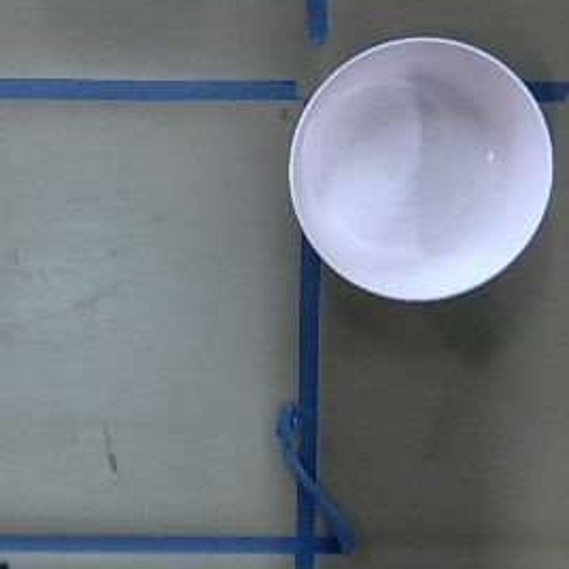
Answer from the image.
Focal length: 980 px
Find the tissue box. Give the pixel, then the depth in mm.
Not in the image.
